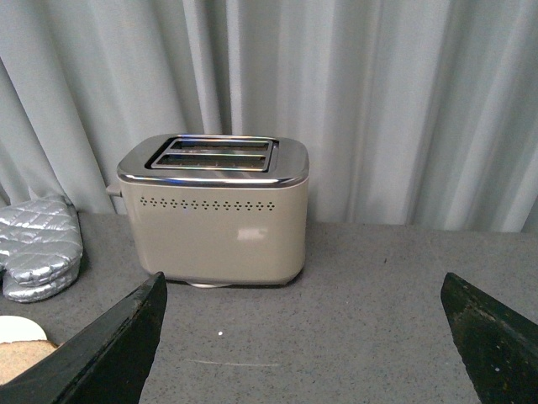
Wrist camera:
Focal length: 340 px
(1) Along the approach vector, what's the offset from the TCP to the bread slice?
a) 109mm
b) 172mm
c) 272mm
d) 69mm
Solution: b
(2) For the bread slice, what's the left/right correction for the gripper?
a) 301mm right
b) 301mm left
Solution: b
(3) What's the camera's distance to the toaster?
a) 411mm
b) 240mm
Solution: a
(4) what sideways move puts the gripper in line with the toaster?
a) 75mm left
b) 75mm right
Solution: a
(5) Which vertical adjustment, up or down in the camera picture, aims the jaws straight at the bread slice?
a) down
b) up
Solution: a
